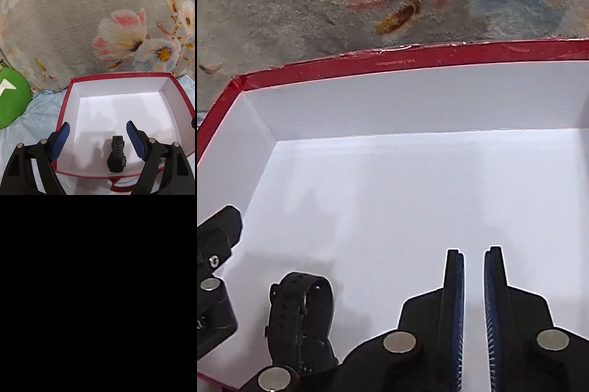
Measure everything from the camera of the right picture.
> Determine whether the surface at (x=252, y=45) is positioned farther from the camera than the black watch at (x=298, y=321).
yes
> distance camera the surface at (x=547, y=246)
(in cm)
25.9 centimetres
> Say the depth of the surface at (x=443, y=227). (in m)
0.295 metres
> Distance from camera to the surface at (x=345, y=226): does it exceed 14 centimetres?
yes
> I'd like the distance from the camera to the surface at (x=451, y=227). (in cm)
29.3 centimetres
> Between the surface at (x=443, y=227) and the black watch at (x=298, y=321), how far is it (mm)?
124 millimetres
